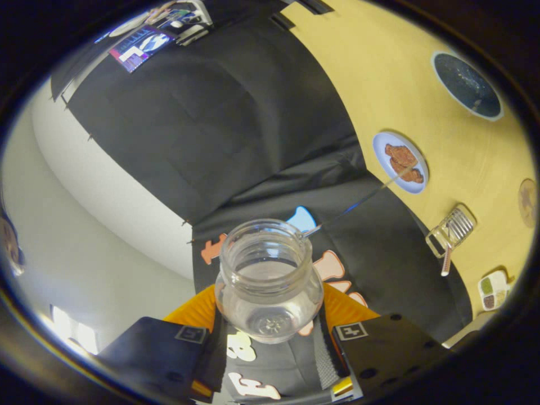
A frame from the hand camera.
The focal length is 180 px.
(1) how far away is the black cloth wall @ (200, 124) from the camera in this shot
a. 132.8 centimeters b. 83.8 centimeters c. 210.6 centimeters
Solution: b. 83.8 centimeters
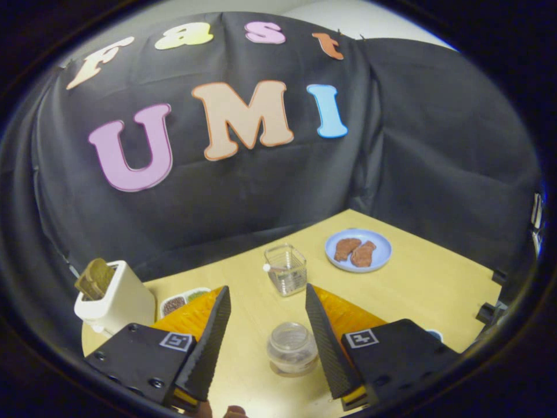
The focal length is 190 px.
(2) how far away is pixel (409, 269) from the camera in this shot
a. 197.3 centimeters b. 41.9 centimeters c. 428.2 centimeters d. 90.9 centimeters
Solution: b. 41.9 centimeters
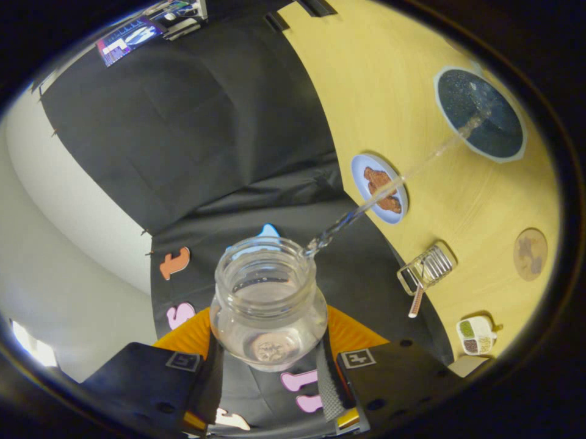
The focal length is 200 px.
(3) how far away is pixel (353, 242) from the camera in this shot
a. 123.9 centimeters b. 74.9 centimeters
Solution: b. 74.9 centimeters
